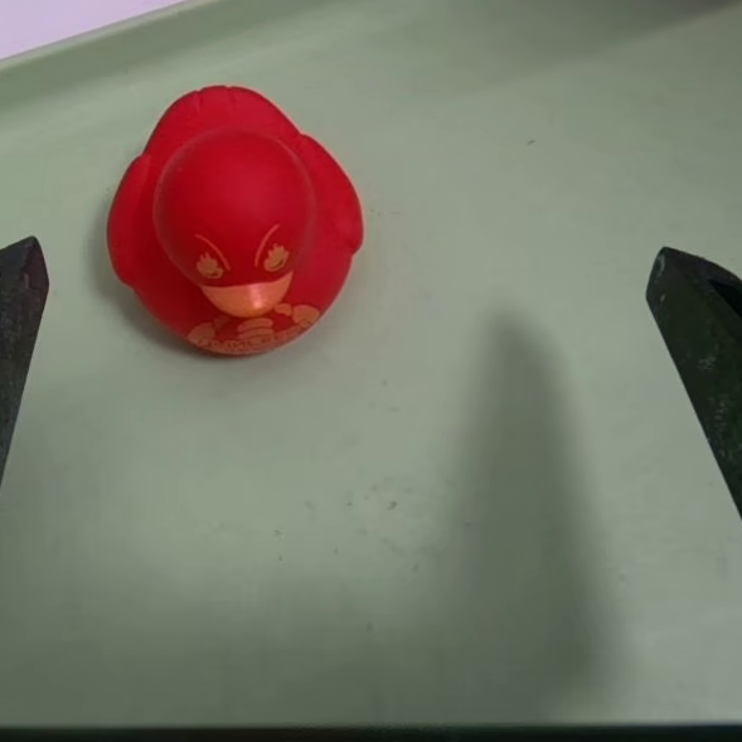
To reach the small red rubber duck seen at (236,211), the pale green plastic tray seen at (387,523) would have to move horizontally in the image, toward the left.
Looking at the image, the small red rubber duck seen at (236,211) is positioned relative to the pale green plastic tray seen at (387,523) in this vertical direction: up.
